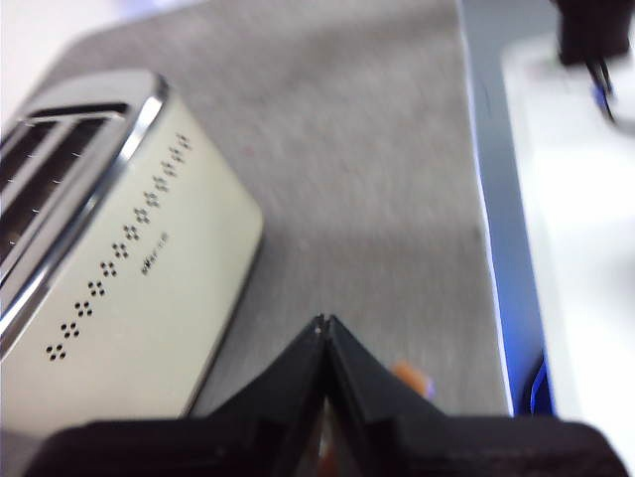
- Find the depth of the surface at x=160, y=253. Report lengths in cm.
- 30.7 cm.
